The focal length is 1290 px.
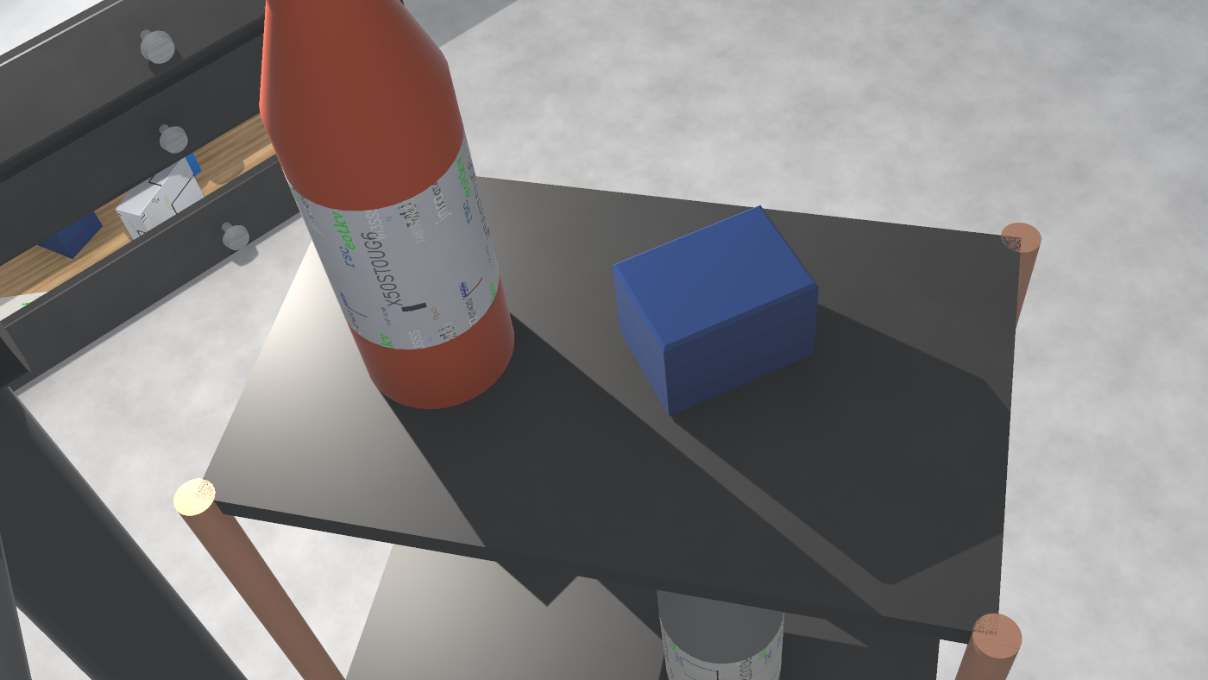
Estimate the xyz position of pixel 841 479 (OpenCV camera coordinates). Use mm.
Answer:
(85, 50, 462)

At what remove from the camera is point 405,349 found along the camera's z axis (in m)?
0.463

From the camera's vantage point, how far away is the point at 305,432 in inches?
19.46

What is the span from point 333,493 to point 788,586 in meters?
0.169

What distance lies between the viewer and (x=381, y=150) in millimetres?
384

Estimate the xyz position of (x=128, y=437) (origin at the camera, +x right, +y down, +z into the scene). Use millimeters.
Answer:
(-475, 98, 1288)

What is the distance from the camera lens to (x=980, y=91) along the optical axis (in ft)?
4.796

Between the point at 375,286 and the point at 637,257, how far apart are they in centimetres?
9.8

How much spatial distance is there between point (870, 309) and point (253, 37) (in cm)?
98.8

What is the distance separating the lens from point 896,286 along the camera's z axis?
0.510 m

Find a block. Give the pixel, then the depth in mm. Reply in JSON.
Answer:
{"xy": [716, 309], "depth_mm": 456}

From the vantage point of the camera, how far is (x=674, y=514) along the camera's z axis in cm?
46.0

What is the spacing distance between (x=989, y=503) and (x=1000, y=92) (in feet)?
3.628

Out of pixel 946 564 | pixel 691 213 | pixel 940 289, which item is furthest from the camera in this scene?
pixel 691 213

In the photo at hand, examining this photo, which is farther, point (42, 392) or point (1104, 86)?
point (1104, 86)

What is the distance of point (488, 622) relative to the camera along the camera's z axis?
0.671 metres

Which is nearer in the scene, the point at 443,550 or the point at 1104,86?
the point at 443,550

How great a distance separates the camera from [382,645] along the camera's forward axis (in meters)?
0.668
